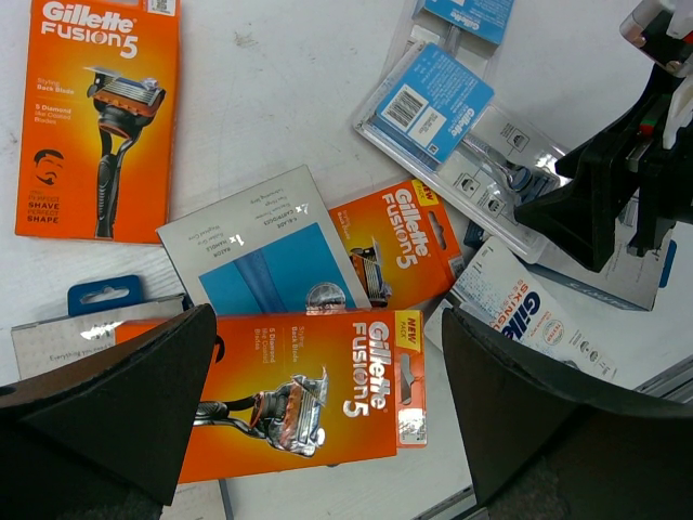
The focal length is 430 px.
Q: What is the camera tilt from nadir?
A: Roughly 13°.
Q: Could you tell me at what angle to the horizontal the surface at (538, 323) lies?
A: Roughly 10°.
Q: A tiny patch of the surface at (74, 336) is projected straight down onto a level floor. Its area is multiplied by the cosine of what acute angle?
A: Roughly 1°.
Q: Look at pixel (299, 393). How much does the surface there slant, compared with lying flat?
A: Roughly 2°.
